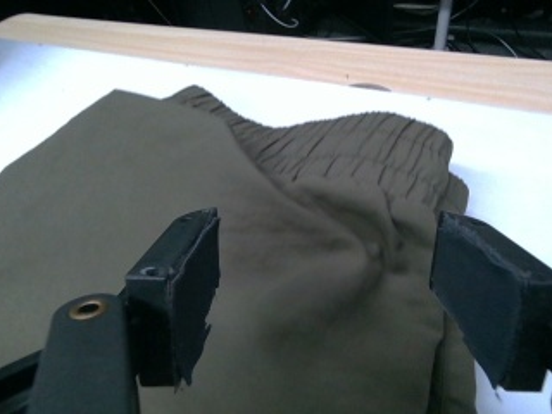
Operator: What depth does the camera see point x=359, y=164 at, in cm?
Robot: Its depth is about 14.4 centimetres.
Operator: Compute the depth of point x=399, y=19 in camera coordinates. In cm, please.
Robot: I'd say 161.5 centimetres.
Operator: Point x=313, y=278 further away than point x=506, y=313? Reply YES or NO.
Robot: YES.
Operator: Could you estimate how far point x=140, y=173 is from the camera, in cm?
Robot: 16.9 centimetres or so.
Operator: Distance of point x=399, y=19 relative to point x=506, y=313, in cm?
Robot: 183.0 centimetres
